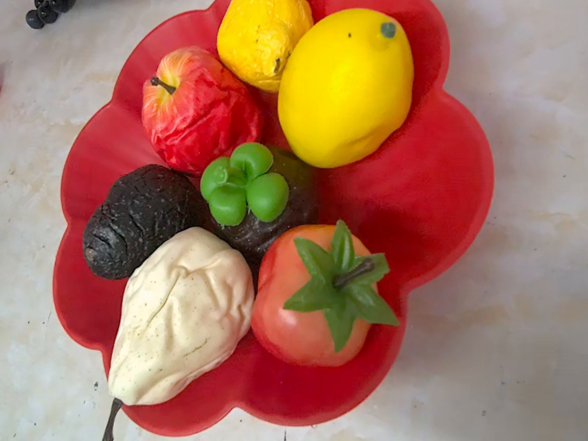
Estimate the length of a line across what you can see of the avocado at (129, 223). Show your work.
Actual size ≈ 7.3 cm
Edge pixels: (84, 254), (191, 182)
Apparent size = sqrt((191 - 84)^2 + (254 - 182)^2) = 129 px
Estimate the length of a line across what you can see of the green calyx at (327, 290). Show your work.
Actual size ≈ 4.4 cm
Edge pixels: (285, 308), (388, 266)
Apparent size = sqrt((388 - 285)^2 + (308 - 266)^2) = 111 px
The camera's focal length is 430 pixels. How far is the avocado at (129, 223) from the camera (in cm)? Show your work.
Depth = focal length * actual size / apparent size = 430 * 7.3 / 129 = 24.3 cm
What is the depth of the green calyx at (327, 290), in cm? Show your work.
Depth = focal length * actual size / apparent size = 430 * 4.4 / 111 = 17.0 cm
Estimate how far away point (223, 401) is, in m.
0.199
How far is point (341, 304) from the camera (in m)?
0.170
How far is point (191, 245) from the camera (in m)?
0.213
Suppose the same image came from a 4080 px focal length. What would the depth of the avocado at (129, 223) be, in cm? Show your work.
Depth = focal length * actual size / apparent size = 4080 * 7.3 / 129 = 230.9 cm
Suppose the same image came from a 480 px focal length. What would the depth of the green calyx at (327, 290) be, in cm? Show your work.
Depth = focal length * actual size / apparent size = 480 * 4.4 / 111 = 19.0 cm
